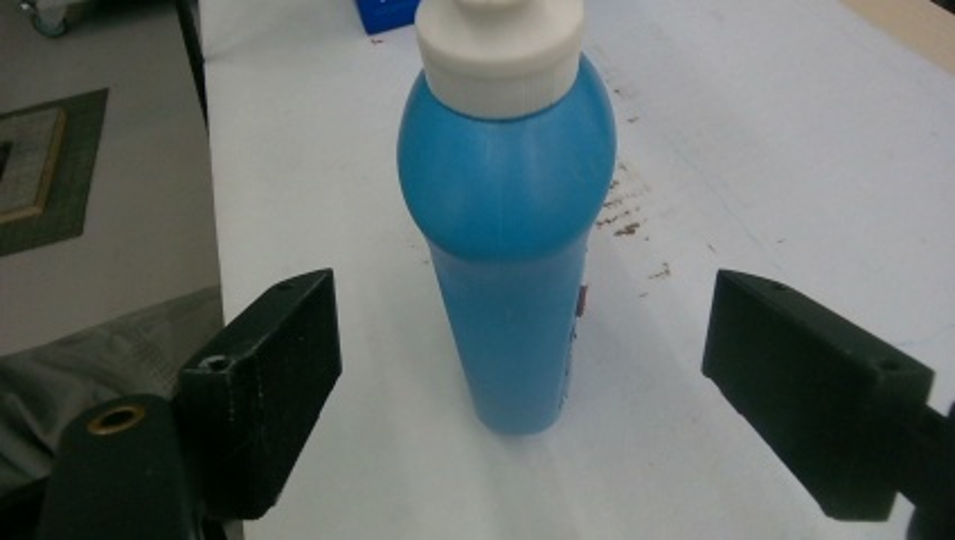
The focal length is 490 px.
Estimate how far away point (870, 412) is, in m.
0.065
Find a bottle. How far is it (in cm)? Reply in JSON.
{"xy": [507, 136], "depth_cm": 9.7}
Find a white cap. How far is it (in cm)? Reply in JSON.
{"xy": [498, 46], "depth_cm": 8.8}
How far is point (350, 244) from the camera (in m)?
0.301
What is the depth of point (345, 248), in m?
0.300
